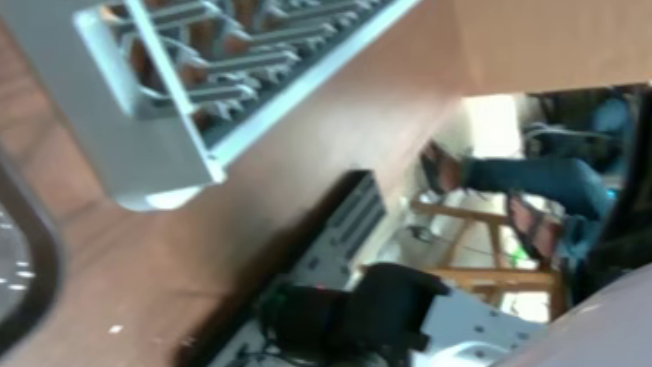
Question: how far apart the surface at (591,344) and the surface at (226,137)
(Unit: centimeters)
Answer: 39.9

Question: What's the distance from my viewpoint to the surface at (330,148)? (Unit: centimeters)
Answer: 60.9

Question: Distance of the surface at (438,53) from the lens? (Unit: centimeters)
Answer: 81.4

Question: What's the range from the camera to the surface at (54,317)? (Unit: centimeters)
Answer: 37.4

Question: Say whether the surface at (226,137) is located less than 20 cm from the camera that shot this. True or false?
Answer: False.

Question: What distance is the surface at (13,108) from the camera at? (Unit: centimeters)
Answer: 35.8

